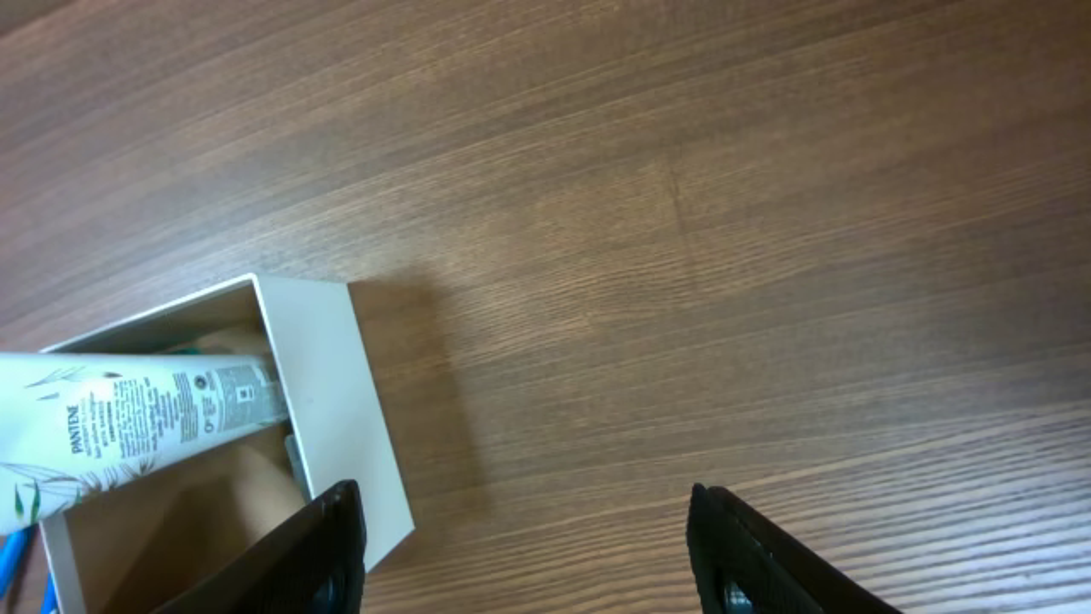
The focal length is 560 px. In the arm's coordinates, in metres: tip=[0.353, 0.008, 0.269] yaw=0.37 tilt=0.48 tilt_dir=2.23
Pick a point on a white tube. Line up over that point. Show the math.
White tube: at (108, 417)
Spot straight below the gripper: (605, 372)
Gap right in the picture ~ -0.204 m
Gap up in the picture ~ -0.009 m
Picture right, in the arm's axes = (cos(yaw), sin(yaw)) = (cos(0.37), sin(0.37)) = (0.932, 0.362)
Picture up, in the arm's axes = (-sin(yaw), cos(yaw)) = (-0.362, 0.932)
Move = gap right * picture right + gap up * picture up = -0.204 * (0.932, 0.362) + (-0.009) * (-0.362, 0.932) = (-0.187, -0.082) m
Goal = tip + move = (0.353, 0.008) + (-0.187, -0.082) = (0.166, -0.074) m
Distance to move = sqrt((-0.187)**2 + (-0.082)**2) = 0.204 m
Lined up before the move (within 0.02 m)? 0.204 >= 0.02, so no
